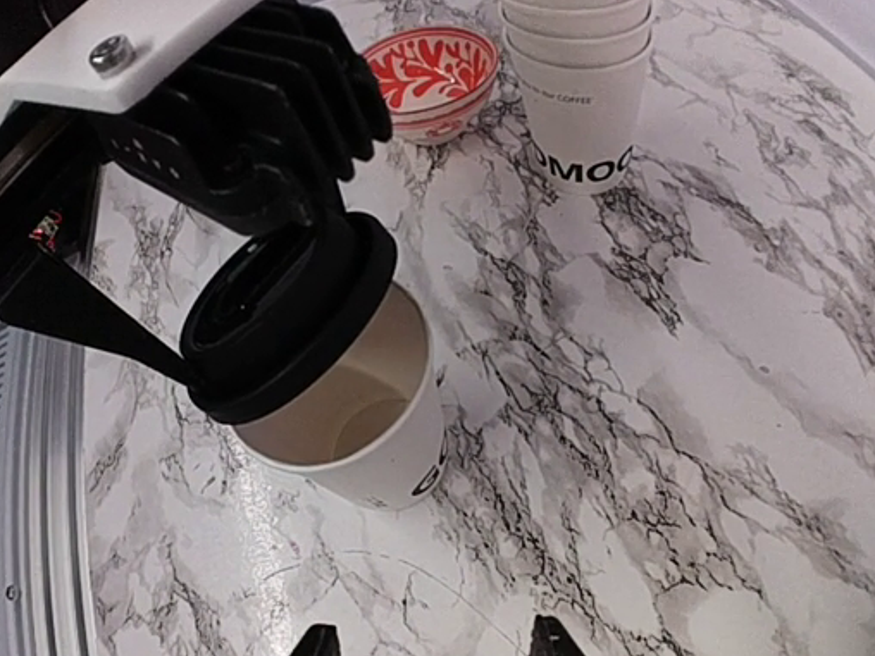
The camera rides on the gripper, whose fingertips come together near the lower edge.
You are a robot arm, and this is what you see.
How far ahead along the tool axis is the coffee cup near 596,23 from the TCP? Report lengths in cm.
Close to 23.3 cm.

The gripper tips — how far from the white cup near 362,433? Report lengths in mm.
The gap is 127 mm.

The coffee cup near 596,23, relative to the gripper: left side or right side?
Right.

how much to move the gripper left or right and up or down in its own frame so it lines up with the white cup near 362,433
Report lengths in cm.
Aligning the claw with the white cup near 362,433 in the end effector's frame takes 2.4 cm to the left and 3.5 cm down.

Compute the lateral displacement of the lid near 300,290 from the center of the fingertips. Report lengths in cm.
Looks like 3.6 cm to the left.

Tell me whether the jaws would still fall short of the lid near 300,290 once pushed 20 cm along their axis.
No.

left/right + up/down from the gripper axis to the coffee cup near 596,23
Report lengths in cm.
Move the gripper 8.3 cm to the right and 12.0 cm up.

